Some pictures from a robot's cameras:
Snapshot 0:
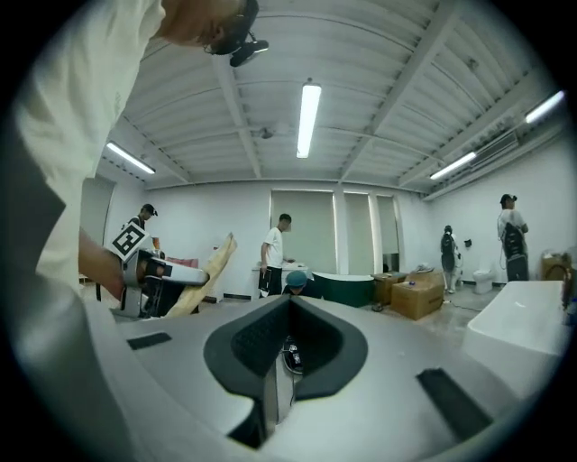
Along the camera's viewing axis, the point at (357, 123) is 1.69 metres out.
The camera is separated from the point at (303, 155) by 2.10 metres.
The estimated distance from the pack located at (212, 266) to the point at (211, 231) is 3.40 metres.
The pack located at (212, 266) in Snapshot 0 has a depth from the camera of 0.23 metres.
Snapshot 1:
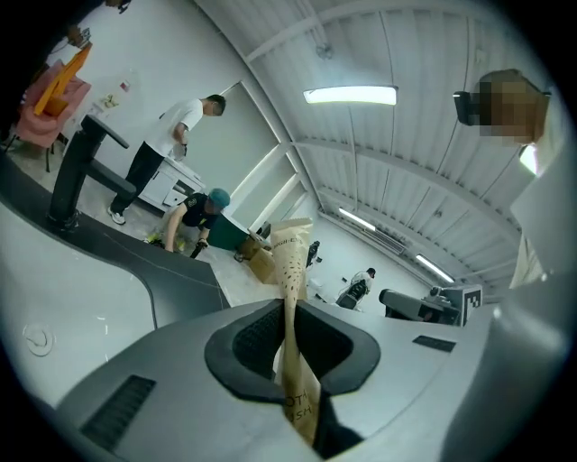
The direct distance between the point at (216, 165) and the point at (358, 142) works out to 2.76 metres.
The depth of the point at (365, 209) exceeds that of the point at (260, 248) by 0.49 metres.
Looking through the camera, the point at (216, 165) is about 2.42 metres away.
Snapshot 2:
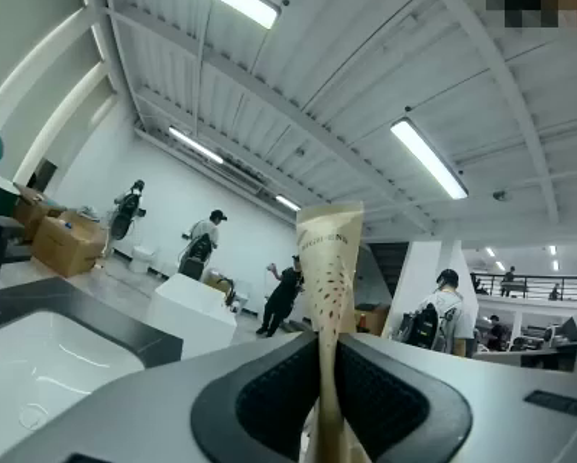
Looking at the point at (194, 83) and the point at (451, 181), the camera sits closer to the point at (451, 181).
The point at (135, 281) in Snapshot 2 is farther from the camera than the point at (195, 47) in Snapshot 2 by 1.56 metres.
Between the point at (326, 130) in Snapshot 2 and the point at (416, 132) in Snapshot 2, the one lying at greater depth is the point at (326, 130) in Snapshot 2.
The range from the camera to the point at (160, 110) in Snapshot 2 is 3.62 metres.
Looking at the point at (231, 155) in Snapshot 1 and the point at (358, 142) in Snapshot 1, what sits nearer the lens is the point at (358, 142) in Snapshot 1.
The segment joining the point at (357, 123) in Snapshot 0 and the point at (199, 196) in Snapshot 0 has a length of 3.96 metres.
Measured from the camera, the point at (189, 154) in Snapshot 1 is 1.97 metres away.
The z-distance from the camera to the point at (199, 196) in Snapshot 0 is 3.29 metres.
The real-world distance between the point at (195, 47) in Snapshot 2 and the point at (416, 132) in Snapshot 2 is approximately 2.64 metres.
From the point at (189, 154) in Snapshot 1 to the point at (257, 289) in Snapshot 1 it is 2.76 metres.
